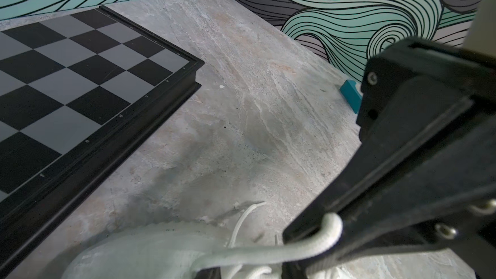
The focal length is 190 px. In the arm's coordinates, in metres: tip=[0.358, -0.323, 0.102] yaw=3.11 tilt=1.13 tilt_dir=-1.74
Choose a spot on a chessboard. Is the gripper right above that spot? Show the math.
Chessboard: pixel (84, 81)
Going straight down, the gripper lands at: (235, 277)
Error right in the picture ≈ -0.156 m
Error up in the picture ≈ 0.155 m
Picture right, in the arm's axes = (cos(yaw), sin(yaw)) = (cos(3.11), sin(3.11)) = (-1.000, 0.032)
Picture up, in the arm's axes = (-sin(yaw), cos(yaw)) = (-0.032, -1.000)
Move = error right × picture right + error up × picture up = -0.156 × (-1.000, 0.032) + 0.155 × (-0.032, -1.000) = (0.151, -0.160) m
Target = tip + move = (0.358, -0.323) + (0.151, -0.160) = (0.509, -0.483) m
Distance to move = √(0.151² + (-0.160)²) = 0.220 m
Lined up (within 0.02 m)? 0.220 ≥ 0.02, so no
